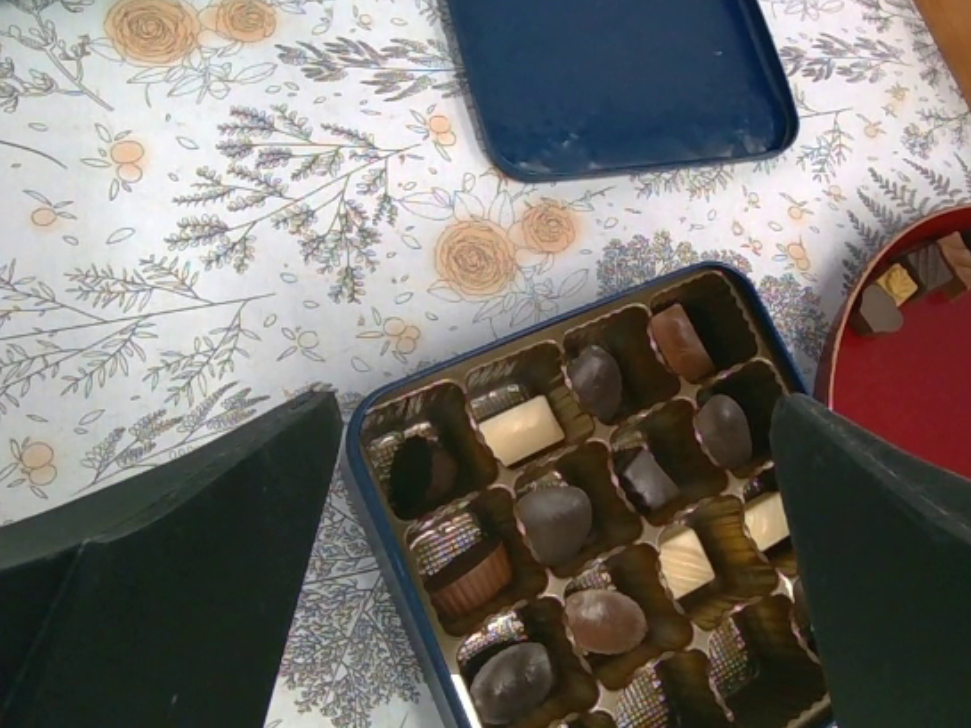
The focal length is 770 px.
How far are the tips of the gripper jaws from the red plate near (932, 381), in cm? No need to be exact. Reply in plain English.
The gap from the gripper tips to the red plate near (932, 381) is around 34cm.

